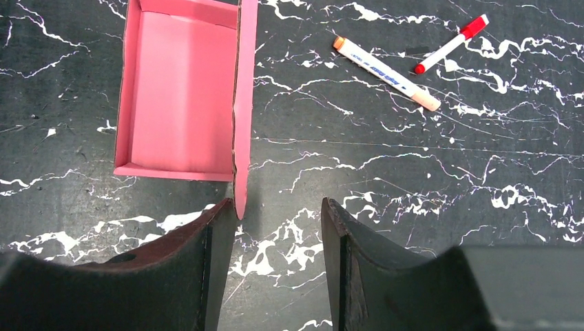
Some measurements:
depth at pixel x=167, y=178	220 millimetres
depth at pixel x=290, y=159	252 millimetres
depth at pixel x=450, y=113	311 millimetres
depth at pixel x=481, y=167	322 millimetres
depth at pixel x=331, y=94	267 millimetres
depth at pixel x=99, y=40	210 millimetres
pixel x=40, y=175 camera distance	195 millimetres
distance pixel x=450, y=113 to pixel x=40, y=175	357 millimetres
